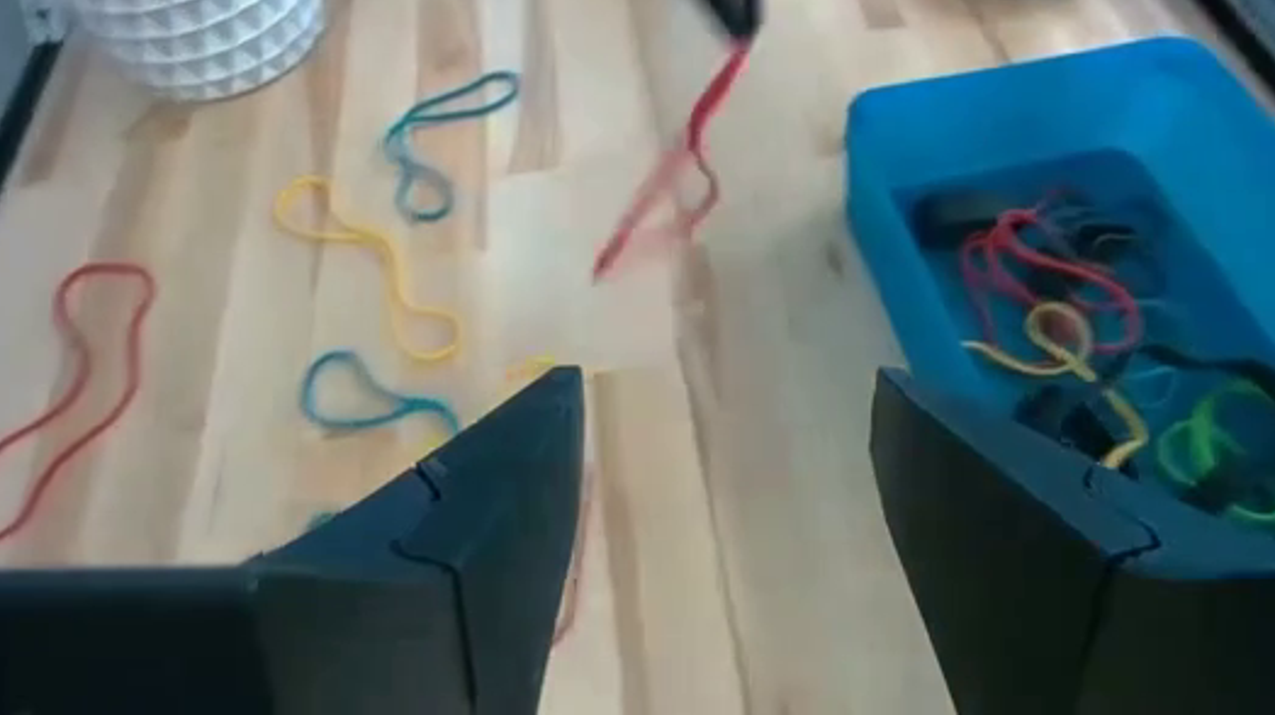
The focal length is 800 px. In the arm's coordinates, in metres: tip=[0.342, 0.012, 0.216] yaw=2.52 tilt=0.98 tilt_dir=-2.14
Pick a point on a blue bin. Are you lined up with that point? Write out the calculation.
Blue bin: at (1127, 120)
Where the gripper would land, going straight down: (749, 676)
Offset right in the image ≈ 0.214 m
Offset up in the image ≈ 0.259 m
Image right, in the arm's axes = (cos(yaw), sin(yaw)) = (cos(2.52), sin(2.52)) = (-0.813, 0.582)
Image up, in the arm's axes = (-sin(yaw), cos(yaw)) = (-0.582, -0.813)
Move = offset right × image right + offset up × image up = 0.214 × (-0.813, 0.582) + 0.259 × (-0.582, -0.813) = (-0.325, -0.086) m
New position = tip + move = (0.342, 0.012) + (-0.325, -0.086) = (0.017, -0.074) m
Distance to move = √((-0.325)² + (-0.086)²) = 0.336 m
Lined up (within 0.02 m)? 0.336 ≥ 0.02, so no
